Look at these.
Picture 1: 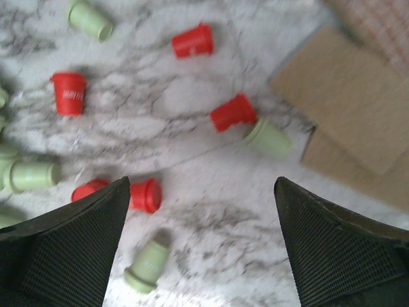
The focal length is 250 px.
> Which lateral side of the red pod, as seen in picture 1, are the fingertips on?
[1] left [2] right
[2]
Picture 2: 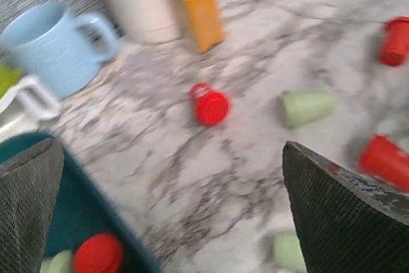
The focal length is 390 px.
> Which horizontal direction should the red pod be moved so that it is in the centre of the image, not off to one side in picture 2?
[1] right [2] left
[2]
